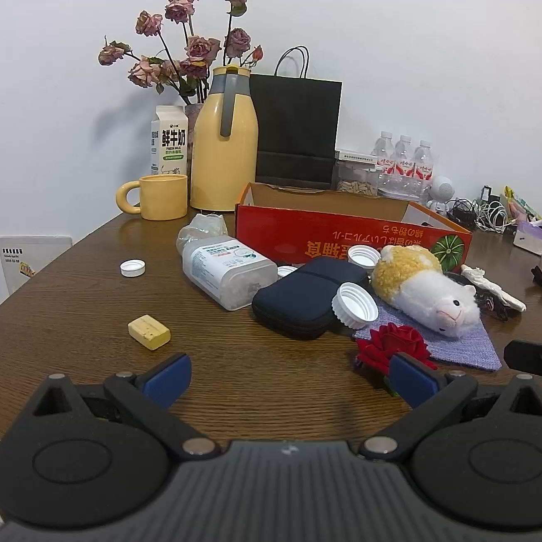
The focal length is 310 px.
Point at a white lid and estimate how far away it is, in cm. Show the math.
Position in the image: (354, 307)
Opposite edges: (337, 290), (371, 324)
Size in pixels = sqrt((371 - 337)^2 + (324 - 290)^2) = 48 px
Physical size: about 4.0 cm
Depth = focal length * physical size / size in pixels = 310 * 4.0 / 48 = 25.8 cm
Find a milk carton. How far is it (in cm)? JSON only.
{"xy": [169, 141], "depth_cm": 62.7}
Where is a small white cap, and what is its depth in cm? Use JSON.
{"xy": [133, 268], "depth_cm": 32.7}
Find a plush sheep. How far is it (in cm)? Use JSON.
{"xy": [422, 287], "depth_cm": 26.8}
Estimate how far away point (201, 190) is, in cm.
60.8
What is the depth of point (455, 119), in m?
0.80
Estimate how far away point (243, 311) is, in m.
0.29
